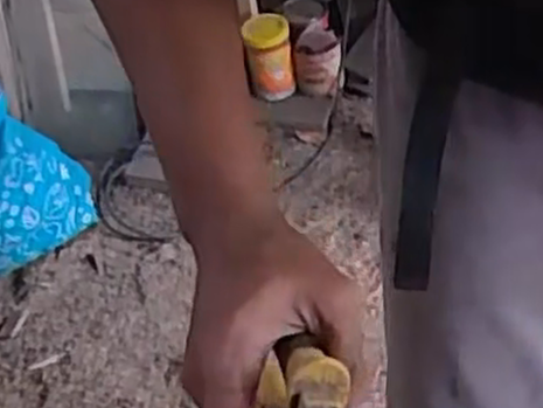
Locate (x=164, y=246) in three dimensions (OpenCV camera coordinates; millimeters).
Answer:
(-197, 79, 1677)

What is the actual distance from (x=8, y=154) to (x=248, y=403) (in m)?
1.225

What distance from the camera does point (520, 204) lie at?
2.021 ft

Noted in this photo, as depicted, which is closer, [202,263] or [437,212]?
[202,263]

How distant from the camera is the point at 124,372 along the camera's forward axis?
1448 millimetres

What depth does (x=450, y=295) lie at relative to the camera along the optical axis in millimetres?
631

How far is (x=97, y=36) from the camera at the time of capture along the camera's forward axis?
5.773 feet

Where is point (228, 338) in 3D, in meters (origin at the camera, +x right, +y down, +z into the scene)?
(-0.019, 0.058, 0.392)

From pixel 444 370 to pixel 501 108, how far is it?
0.215 metres

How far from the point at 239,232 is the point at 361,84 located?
5.040 ft

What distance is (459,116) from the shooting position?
57.0 centimetres

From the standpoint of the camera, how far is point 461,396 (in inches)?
26.97

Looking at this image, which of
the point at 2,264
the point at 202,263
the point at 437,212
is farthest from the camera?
the point at 2,264

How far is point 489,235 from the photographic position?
624 mm

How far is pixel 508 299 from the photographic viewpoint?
25.58 inches

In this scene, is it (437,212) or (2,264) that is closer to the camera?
(437,212)

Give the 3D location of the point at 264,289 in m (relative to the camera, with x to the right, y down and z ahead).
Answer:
(-0.003, 0.038, 0.405)

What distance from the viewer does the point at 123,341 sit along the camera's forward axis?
4.932 ft

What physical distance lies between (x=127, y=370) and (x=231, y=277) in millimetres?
1078

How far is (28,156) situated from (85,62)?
0.325 meters

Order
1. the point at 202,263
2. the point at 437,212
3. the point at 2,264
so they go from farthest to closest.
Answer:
1. the point at 2,264
2. the point at 437,212
3. the point at 202,263

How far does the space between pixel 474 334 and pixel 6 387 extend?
0.992 metres
